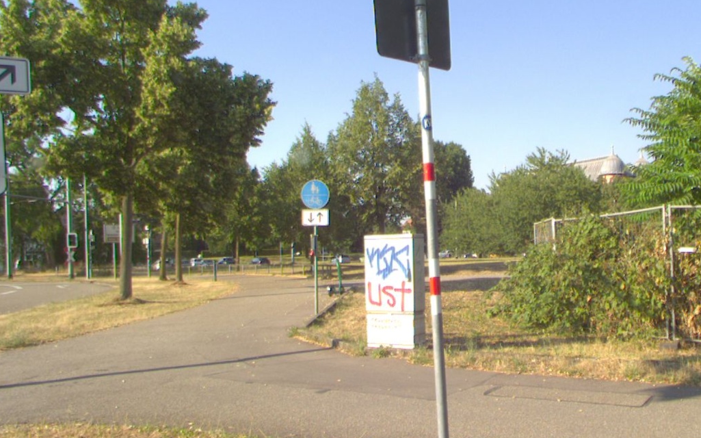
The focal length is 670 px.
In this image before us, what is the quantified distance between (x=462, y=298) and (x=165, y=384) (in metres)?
11.7

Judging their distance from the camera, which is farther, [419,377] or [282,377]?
[282,377]

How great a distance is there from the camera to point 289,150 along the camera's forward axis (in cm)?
4447

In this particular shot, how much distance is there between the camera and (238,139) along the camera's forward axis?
18.4 m

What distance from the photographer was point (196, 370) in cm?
884

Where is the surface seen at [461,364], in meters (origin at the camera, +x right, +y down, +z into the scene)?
(1.32, 1.65, 7.76)

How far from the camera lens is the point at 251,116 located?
18.9 meters

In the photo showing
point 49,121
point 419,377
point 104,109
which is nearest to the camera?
point 419,377

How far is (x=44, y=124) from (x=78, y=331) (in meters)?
6.60

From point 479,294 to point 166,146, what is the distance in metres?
11.3

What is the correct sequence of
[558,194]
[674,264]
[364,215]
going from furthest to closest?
[558,194]
[364,215]
[674,264]

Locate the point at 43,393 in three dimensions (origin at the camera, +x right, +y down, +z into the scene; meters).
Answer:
(-3.35, 1.87, 7.95)

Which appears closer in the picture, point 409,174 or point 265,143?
point 265,143

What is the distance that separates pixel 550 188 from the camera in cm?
5863

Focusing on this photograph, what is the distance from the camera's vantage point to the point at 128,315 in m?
17.2

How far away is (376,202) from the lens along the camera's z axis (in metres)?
30.4

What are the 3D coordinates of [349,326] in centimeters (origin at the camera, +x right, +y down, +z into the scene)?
(-1, 190, 1243)

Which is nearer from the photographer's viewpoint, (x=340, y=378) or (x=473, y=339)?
(x=340, y=378)

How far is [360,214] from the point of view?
109ft

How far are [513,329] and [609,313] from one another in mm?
1815

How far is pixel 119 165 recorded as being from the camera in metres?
19.3

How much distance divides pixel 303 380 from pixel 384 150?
76.4ft

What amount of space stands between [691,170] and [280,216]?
3288 centimetres
